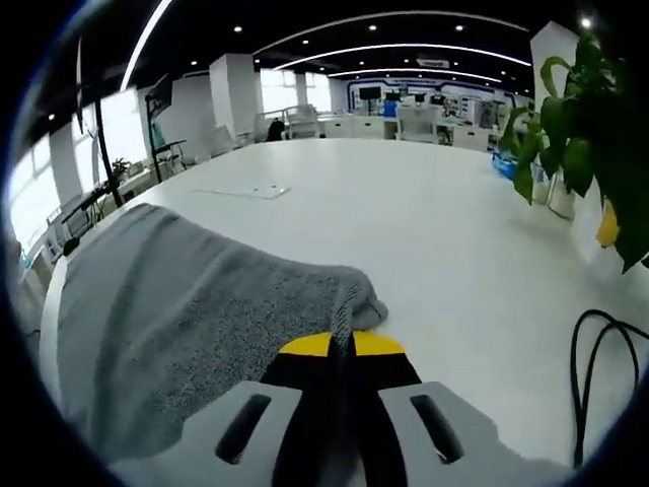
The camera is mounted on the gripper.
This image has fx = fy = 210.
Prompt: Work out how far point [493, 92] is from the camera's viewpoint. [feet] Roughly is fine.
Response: Approx. 13 feet.

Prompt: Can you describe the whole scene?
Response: A gripper with yellow tips is pinching a grey cloth that is spread over the left side of a large white table. A leafy green plant and a black cable are on the right. Behind the table is an office with desks, chairs, windows and a dark ceiling with strip lights.

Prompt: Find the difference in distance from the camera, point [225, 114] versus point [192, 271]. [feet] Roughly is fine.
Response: Approx. 11 feet.

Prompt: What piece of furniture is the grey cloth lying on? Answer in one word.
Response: Table

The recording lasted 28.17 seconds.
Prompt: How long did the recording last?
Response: The recording lasted 28.17 seconds.

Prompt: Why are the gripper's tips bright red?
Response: They aren't red; the gripper's tips are yellow.

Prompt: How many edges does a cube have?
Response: Twelve edges

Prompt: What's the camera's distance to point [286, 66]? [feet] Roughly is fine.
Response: Approx. 15 feet.

